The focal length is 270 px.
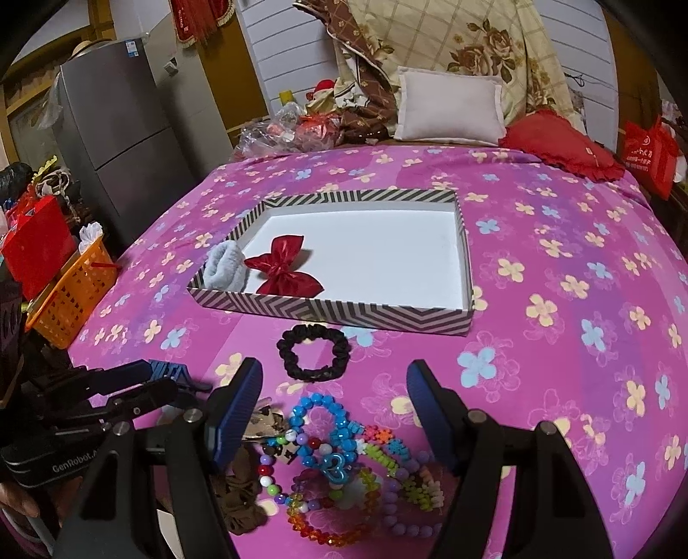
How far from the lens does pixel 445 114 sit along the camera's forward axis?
0.681 meters

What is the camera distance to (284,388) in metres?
0.221

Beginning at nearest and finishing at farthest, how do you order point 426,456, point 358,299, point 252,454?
point 426,456, point 252,454, point 358,299

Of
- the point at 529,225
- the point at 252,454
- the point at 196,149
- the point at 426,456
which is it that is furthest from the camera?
the point at 196,149

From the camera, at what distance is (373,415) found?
0.187m

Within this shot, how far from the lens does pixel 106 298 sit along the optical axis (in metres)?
0.452

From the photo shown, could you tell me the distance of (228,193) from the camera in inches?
25.98

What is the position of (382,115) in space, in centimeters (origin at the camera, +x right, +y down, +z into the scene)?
(18.1, -63.7, 77.0)

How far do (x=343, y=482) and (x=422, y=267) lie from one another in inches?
9.09

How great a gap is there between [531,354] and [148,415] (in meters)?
0.396

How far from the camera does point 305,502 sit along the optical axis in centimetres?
14.3

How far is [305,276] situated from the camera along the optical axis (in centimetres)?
29.7

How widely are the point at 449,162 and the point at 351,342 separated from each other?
1.475ft

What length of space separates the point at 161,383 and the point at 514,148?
89.9 centimetres

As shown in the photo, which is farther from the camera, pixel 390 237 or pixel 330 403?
pixel 390 237

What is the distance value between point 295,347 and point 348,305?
0.231 feet

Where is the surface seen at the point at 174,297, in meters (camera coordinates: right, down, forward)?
(-0.250, 0.005, 0.366)

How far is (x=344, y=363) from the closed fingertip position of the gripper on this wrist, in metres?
0.095

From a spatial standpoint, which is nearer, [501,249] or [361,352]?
[361,352]

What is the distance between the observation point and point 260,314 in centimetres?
29.7

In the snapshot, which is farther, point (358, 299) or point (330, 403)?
point (358, 299)

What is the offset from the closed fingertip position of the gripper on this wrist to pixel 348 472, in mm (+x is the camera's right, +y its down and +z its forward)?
(10, 83, 18)

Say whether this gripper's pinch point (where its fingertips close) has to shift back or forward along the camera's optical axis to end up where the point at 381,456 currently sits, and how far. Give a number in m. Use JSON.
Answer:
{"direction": "forward", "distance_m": 0.025}

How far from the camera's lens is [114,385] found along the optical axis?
0.474ft

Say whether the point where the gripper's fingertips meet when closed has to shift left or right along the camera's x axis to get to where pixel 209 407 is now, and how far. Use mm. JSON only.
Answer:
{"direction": "left", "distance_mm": 42}

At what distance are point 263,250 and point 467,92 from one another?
0.925 metres

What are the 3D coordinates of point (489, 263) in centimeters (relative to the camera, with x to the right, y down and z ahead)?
(18.4, -3.6, 26.7)
